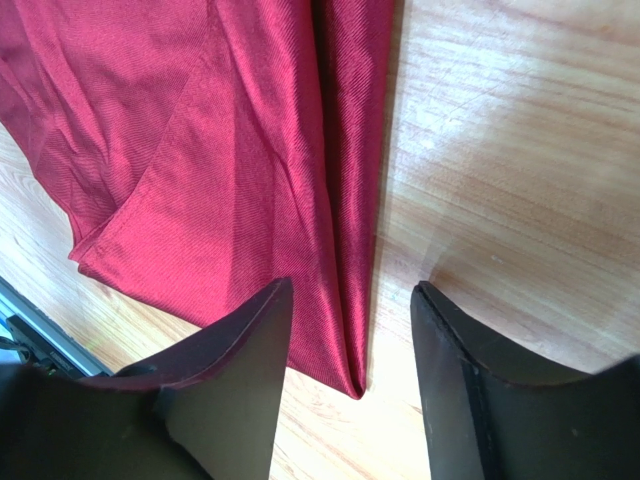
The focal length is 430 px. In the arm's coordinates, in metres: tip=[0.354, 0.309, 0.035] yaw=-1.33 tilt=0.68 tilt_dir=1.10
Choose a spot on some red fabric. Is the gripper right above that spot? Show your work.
Red fabric: at (189, 111)
Where the gripper would land: (368, 271)
Offset right in the image ≈ -0.089 m
Offset up in the image ≈ 0.051 m
Image right, in the arm's axes = (cos(yaw), sin(yaw)) = (cos(-1.33), sin(-1.33)) = (0.238, -0.971)
Image up, in the arm's axes = (-sin(yaw), cos(yaw)) = (0.971, 0.238)
Move = offset right * image right + offset up * image up = -0.089 * (0.238, -0.971) + 0.051 * (0.971, 0.238) = (0.028, 0.099) m
Goal = tip + move = (0.354, 0.309) + (0.028, 0.099) = (0.382, 0.408) m
Length of the move = sqrt(0.028^2 + 0.099^2) = 0.103 m
Lined up (within 0.02 m)? 0.103 >= 0.02, so no
